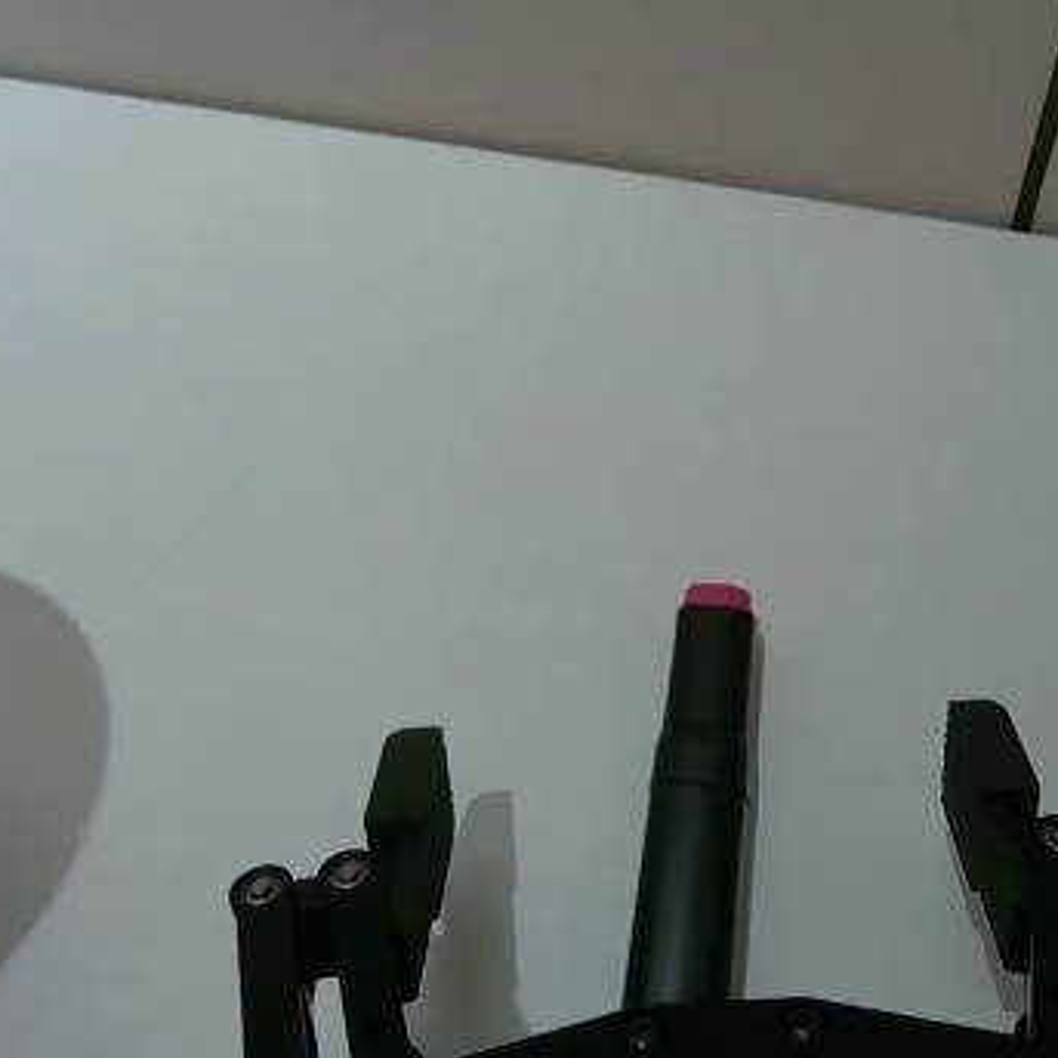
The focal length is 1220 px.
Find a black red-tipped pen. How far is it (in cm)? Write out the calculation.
Location: (704, 717)
Endpoints: (648, 792), (752, 805)
Span in pixels = √((752 − 648)² + (805 − 792)²) = 105 px
True span ≈ 1.7 cm
Depth = focal length × true span / span in pixels = 1220 × 1.7 / 105 = 19.8 cm
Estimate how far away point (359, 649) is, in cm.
23.0
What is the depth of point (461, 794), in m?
0.215
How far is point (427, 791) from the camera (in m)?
0.149
